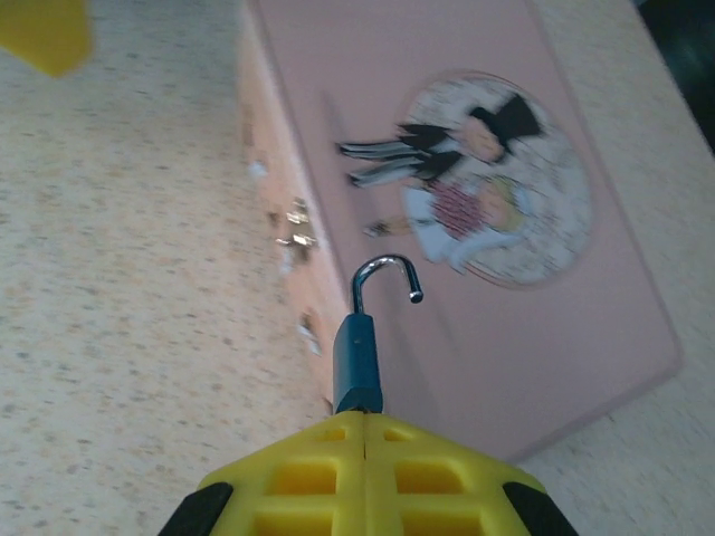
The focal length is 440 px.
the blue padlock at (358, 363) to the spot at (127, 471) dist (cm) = 17.0
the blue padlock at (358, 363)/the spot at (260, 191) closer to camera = blue padlock at (358, 363)
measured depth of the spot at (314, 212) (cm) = 17.8
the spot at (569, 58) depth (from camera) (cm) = 40.3
